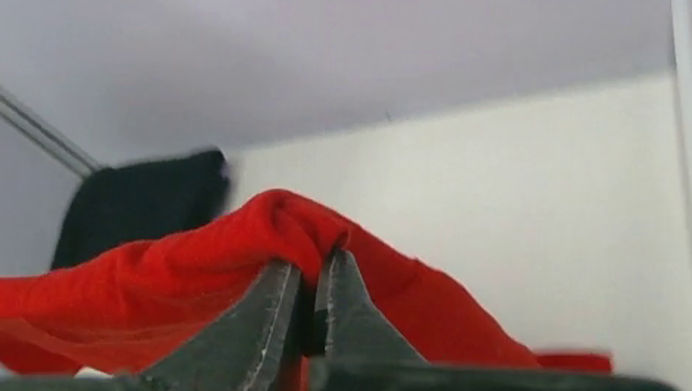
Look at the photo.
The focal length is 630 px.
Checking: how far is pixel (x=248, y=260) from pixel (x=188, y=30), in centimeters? 68.7 cm
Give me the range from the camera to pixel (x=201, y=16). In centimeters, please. It's 75.0 cm away.
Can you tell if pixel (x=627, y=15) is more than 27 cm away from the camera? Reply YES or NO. YES
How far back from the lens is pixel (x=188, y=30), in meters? Approximately 0.774 m.
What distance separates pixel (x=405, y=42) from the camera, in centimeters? Its depth is about 72.0 cm.
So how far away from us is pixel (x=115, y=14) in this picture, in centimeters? Estimated at 77.5 cm.
